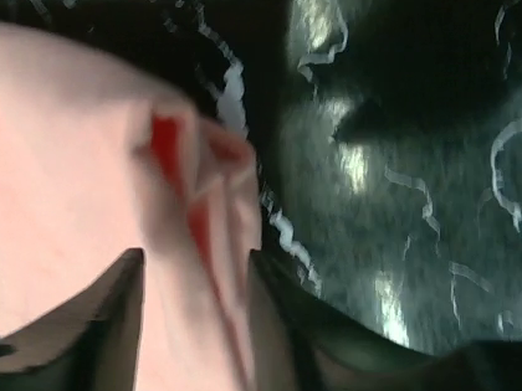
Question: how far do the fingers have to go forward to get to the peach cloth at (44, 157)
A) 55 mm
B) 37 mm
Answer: A

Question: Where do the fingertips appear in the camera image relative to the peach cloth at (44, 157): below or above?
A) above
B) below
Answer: B

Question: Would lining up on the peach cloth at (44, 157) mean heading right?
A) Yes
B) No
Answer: B

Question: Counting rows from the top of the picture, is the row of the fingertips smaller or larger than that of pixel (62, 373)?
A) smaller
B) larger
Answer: A

